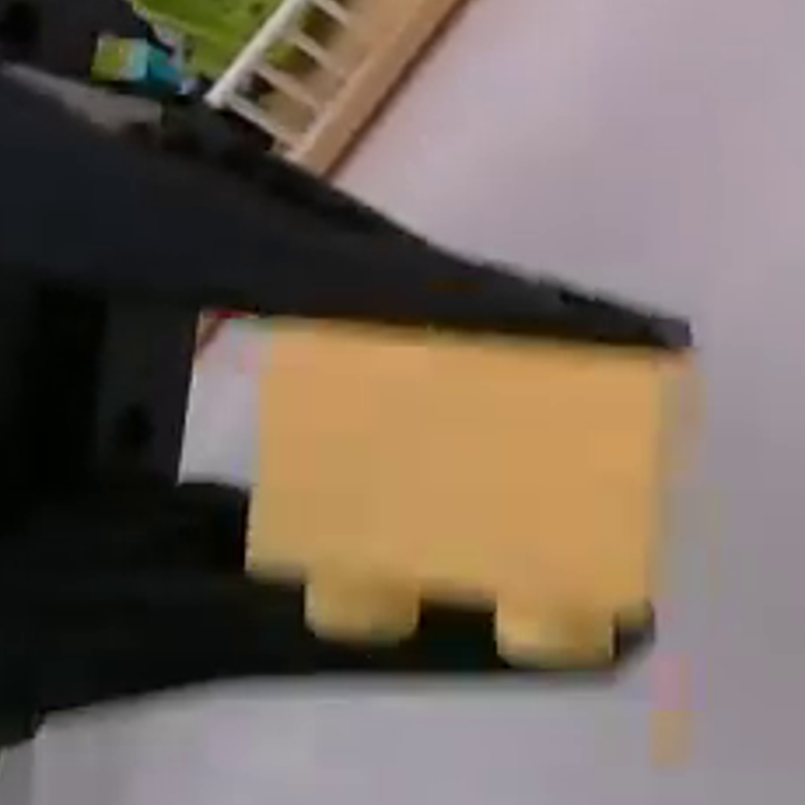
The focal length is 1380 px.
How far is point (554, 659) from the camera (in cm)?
10.9
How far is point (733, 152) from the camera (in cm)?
32.8
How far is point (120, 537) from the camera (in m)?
0.134
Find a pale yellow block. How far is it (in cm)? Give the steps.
Location: (488, 470)
Edges: (260, 474), (658, 512)
Span in pixels = √((658 − 260)² + (512 − 474)²) = 400 px
Real span ≈ 3.2 cm
Depth = focal length × real span / span in pixels = 1380 × 3.2 / 400 = 11.0 cm
